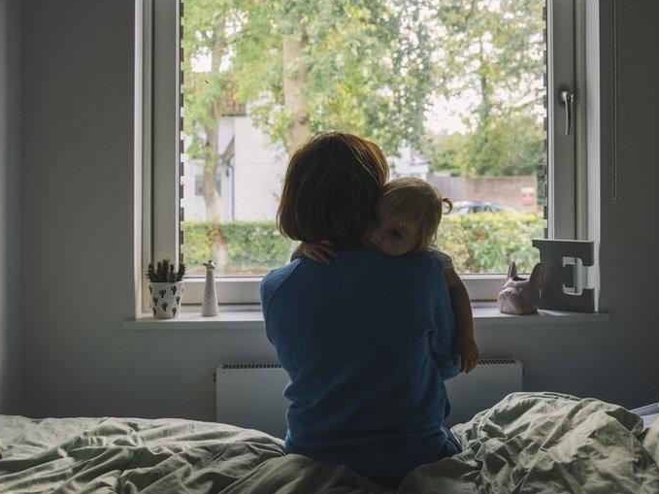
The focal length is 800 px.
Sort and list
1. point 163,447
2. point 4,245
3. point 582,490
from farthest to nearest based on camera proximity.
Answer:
point 4,245 > point 163,447 > point 582,490

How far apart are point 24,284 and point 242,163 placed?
0.76m

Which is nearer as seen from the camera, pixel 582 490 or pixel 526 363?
pixel 582 490

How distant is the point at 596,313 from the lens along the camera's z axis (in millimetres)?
2513

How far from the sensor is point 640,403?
8.42ft

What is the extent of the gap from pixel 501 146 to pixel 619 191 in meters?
0.41

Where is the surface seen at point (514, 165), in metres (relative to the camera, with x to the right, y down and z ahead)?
(0.63, -0.28, 2.68)

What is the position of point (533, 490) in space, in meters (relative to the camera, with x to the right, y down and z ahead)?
(0.36, 0.43, 1.38)

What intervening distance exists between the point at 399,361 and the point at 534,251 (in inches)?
54.7

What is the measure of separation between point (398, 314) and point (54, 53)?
154 centimetres

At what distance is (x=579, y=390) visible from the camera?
254cm

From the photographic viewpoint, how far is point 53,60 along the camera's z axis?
2.43 metres

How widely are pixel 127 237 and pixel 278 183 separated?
511 mm

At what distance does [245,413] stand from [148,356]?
35cm

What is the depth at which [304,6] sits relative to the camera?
2594mm

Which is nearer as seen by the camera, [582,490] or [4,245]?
[582,490]

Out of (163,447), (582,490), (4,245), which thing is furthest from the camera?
(4,245)

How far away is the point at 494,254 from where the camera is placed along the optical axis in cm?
269

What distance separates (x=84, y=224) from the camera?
244cm

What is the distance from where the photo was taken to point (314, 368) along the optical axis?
1484 millimetres

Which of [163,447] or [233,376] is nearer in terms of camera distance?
[163,447]

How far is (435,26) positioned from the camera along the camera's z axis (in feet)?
8.63

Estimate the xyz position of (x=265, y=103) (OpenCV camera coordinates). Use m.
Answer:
(-0.21, -0.47, 2.60)
